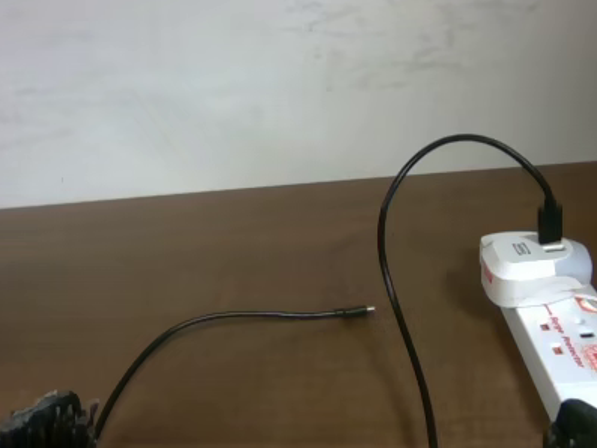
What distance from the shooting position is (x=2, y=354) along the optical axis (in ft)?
1.292

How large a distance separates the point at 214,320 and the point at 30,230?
0.324 meters

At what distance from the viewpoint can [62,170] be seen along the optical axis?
25.09 inches

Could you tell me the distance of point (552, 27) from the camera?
51.9cm

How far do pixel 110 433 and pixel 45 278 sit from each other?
238mm

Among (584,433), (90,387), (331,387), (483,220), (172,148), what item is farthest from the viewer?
(172,148)

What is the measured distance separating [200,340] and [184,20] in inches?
14.06

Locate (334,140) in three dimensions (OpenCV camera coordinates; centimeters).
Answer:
(4.5, -10.1, 59.7)

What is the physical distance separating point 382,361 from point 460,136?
347mm

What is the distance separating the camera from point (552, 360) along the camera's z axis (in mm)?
282

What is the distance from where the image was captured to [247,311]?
0.400 metres

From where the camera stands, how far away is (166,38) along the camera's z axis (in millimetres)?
554

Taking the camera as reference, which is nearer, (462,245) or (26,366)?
(26,366)

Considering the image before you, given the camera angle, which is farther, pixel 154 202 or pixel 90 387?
pixel 154 202

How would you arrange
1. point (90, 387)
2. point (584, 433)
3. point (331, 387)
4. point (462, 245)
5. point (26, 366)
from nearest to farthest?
point (584, 433), point (331, 387), point (90, 387), point (26, 366), point (462, 245)

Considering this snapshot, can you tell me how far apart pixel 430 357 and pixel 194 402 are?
0.163 m

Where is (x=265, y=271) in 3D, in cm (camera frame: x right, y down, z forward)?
(-3.0, 4.4, 45.4)

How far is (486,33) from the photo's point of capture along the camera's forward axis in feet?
1.730

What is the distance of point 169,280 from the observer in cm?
46.1

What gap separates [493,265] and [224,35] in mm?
388

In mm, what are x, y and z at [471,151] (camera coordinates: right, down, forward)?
(214, -90, 597)

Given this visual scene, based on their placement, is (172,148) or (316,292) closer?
(316,292)

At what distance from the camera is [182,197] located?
0.628m
